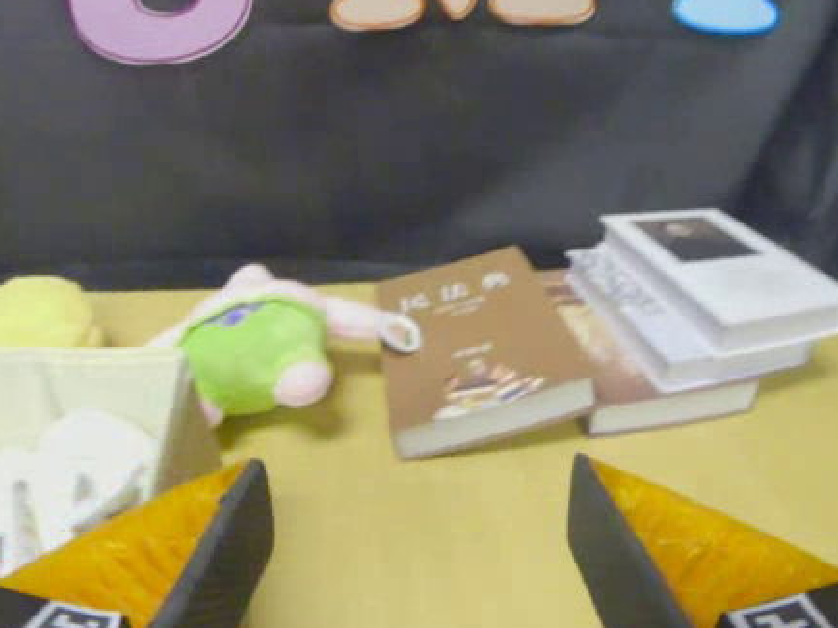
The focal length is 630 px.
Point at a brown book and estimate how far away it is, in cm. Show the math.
Location: (478, 359)
Opposite edges: (387, 376), (569, 327)
Apparent size = √((569 − 387)² + (376 − 327)²) = 188 px
Actual size ≈ 16.4 cm
Depth = focal length × actual size / apparent size = 630 × 16.4 / 188 = 55.0 cm
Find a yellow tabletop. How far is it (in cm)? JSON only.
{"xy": [420, 594], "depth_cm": 34.0}
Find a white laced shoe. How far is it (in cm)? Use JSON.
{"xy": [45, 488], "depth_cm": 27.2}
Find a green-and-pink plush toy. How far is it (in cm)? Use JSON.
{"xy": [257, 353], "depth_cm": 46.2}
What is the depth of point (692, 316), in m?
0.522
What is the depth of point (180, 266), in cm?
88.5
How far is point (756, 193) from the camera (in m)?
0.903
